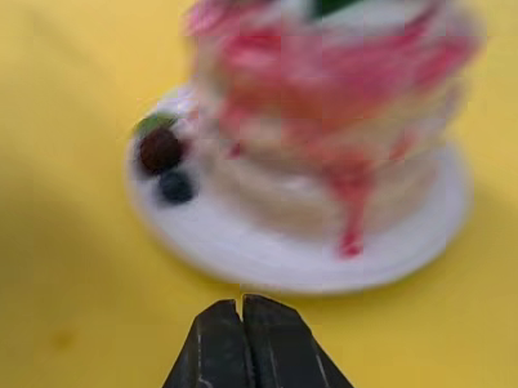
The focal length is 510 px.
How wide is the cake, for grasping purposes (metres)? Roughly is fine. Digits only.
0.08
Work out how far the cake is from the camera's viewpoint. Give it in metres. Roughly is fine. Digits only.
0.14
